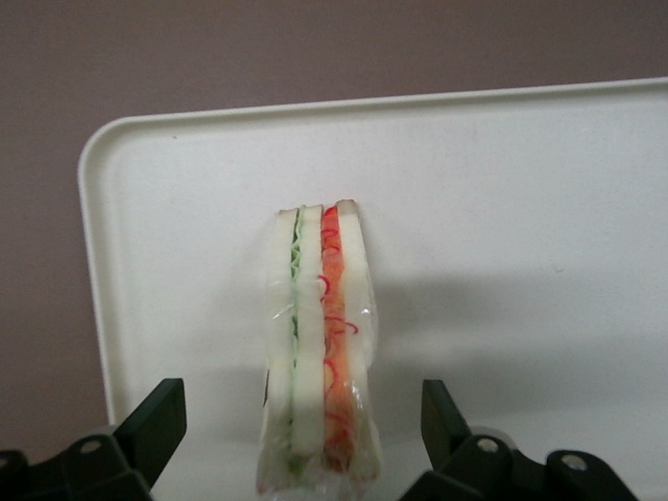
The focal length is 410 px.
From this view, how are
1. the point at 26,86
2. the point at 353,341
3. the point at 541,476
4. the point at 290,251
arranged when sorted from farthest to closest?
1. the point at 26,86
2. the point at 290,251
3. the point at 353,341
4. the point at 541,476

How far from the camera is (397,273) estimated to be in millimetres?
248

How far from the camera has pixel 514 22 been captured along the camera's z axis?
239mm

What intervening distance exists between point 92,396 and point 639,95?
38.5cm

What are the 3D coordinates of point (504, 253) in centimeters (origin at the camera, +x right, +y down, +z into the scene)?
(10.3, -0.2, 24.9)

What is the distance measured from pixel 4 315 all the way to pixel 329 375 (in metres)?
0.220

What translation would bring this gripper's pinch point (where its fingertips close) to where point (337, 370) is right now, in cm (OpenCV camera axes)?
(1.2, -0.4, 0.7)

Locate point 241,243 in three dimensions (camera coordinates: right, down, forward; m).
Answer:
(-0.058, -0.007, 0.245)

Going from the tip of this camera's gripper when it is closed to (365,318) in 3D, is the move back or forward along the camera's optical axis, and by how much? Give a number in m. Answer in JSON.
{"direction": "forward", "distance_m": 0.028}

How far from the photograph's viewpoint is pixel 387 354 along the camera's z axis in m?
0.252

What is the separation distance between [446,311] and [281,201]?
0.121 meters

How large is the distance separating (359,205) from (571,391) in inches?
7.06

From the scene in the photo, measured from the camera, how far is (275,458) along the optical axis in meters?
0.152

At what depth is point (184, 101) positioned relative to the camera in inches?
9.48

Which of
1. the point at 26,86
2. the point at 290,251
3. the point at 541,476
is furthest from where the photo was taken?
the point at 26,86

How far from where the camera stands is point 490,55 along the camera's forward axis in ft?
0.787

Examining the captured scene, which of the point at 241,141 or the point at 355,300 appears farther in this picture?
the point at 241,141

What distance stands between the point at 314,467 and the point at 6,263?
23.0 centimetres

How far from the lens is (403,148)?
24.3cm

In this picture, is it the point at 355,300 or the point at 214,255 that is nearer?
the point at 355,300

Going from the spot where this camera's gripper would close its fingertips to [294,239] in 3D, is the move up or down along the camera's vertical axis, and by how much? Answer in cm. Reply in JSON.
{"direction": "up", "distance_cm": 6.1}

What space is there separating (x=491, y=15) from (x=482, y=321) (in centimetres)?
18.4

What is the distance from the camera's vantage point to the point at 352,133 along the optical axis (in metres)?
0.242

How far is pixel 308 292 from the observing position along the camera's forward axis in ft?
0.648

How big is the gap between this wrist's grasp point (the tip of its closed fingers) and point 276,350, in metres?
0.025

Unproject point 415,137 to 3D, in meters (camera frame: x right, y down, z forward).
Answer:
(0.047, -0.071, 0.242)

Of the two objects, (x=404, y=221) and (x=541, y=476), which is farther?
(x=404, y=221)
